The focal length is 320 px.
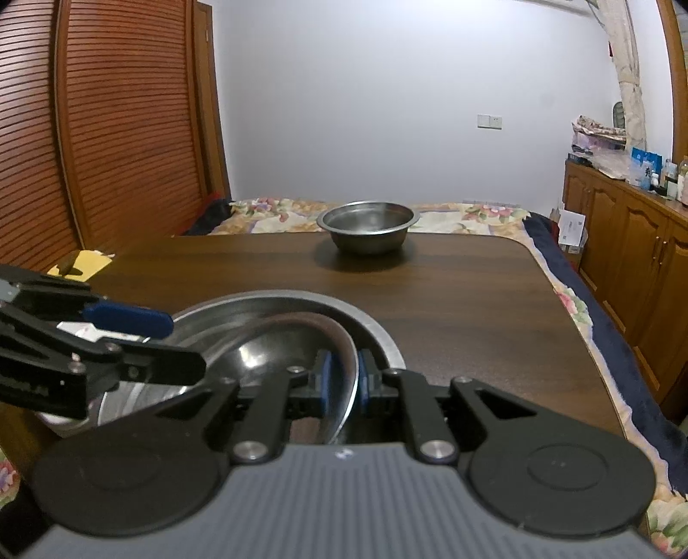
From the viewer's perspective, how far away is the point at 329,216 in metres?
0.431

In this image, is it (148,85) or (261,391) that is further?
(148,85)

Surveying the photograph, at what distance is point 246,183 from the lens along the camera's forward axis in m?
2.390

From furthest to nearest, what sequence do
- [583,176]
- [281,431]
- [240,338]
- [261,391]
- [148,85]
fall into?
[583,176] → [148,85] → [240,338] → [261,391] → [281,431]

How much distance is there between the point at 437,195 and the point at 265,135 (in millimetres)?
1347

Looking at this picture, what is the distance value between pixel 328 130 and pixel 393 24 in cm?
91.0

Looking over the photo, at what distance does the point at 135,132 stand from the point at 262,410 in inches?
50.02

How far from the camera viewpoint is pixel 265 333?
0.198m

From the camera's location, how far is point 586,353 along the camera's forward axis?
0.685 ft

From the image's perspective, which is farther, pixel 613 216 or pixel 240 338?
pixel 613 216

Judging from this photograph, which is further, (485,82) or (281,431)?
(485,82)

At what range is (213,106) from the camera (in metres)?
2.043

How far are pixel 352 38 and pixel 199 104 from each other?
3.922ft

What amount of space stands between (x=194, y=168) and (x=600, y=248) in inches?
84.54

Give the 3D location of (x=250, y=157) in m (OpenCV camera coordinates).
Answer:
(-0.745, -0.964, 2.275)

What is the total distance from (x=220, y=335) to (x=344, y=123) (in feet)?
6.987

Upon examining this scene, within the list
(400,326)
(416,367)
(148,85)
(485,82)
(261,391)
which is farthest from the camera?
(485,82)

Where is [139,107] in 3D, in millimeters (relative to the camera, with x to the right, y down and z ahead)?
(-786, -662, 884)

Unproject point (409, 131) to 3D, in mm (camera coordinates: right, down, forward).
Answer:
(425, -1002, 1942)

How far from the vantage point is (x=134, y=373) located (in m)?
0.117

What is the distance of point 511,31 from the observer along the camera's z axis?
54.93 inches

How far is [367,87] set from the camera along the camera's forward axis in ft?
6.057

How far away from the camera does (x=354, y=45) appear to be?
170.9 cm
